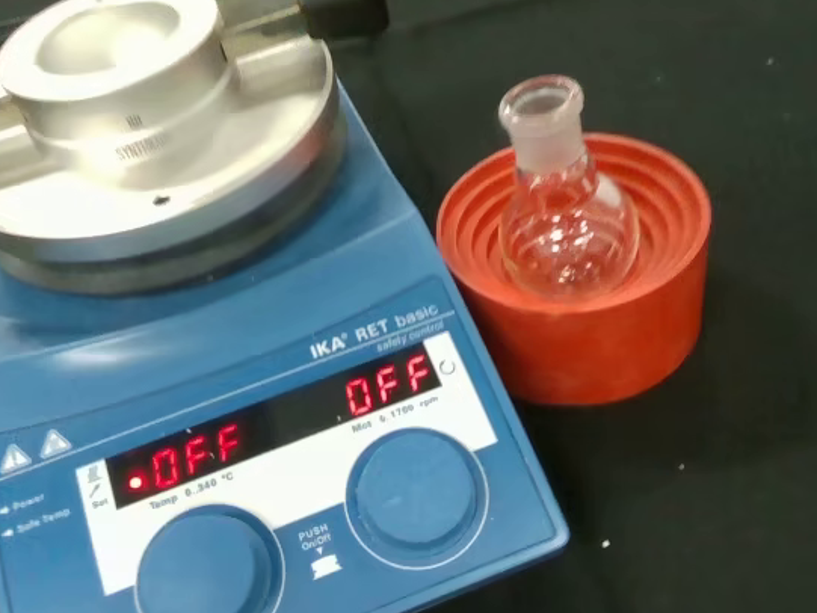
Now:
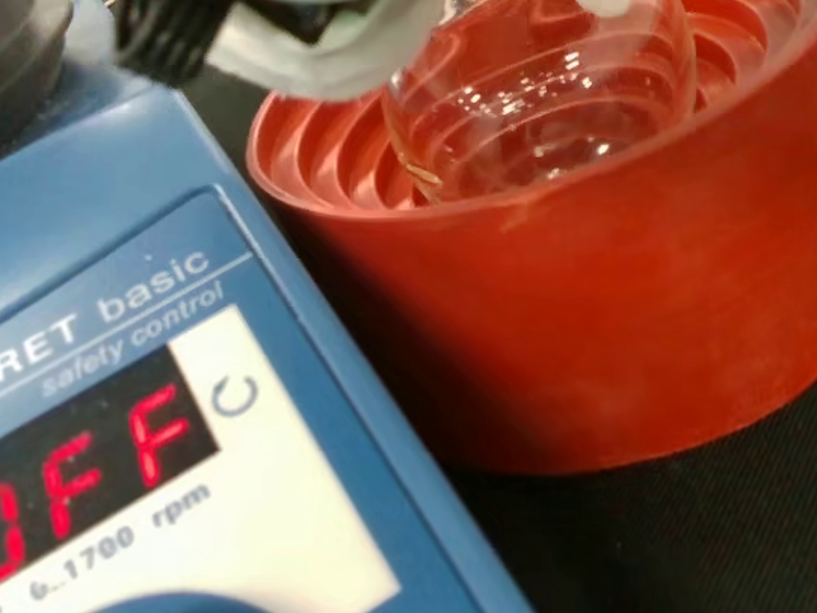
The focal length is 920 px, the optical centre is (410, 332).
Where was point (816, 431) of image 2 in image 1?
[643, 408]
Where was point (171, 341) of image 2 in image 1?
[424, 341]
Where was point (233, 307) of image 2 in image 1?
[447, 332]
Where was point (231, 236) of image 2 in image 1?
[446, 301]
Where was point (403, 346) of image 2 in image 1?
[489, 341]
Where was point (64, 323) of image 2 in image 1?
[382, 322]
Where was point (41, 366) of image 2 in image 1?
[375, 338]
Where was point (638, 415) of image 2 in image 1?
[576, 389]
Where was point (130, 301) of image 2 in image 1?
[408, 319]
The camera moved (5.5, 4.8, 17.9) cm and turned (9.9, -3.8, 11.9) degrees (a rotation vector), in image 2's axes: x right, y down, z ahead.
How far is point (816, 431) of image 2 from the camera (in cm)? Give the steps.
In image 1: (643, 408)
Lens distortion: small
Corrected for the turn = (643, 408) rotated by (-9.9, 3.8, -11.9) degrees = (744, 515)
Parallax in y = 515 - 431 = 84 px
Pixels from centre = 515 - 332 = 183 px
Depth = (focal length * move down - pixels from centre * move ahead) / parallax = (920 * 4.8 - 183 * 17.9) / 84 = (4416 - 3275.7) / 84 = 1140.3 / 84 = 13.6 cm
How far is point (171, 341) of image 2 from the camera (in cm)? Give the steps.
In image 1: (424, 341)
Lens distortion: small
Corrected for the turn = (424, 341) rotated by (-9.9, 3.8, -11.9) degrees = (504, 491)
Parallax in x = 504 - 171 = 333 px
Pixels from centre = 504 - 410 = 94 px
Depth = (focal length * move right - pixels from centre * move ahead) / parallax = (920 * 5.5 - 94 * 17.9) / 333 = (5060 - 1682.6) / 333 = 3377.4 / 333 = 10.1 cm
